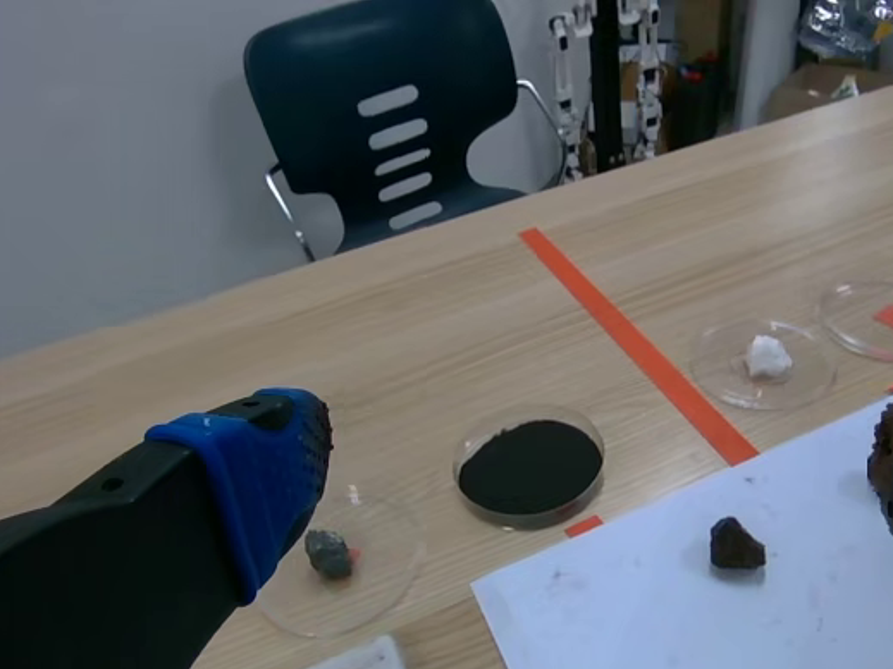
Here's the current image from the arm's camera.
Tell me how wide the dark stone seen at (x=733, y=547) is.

~2.3cm

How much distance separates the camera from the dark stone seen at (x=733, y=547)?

~32.1cm

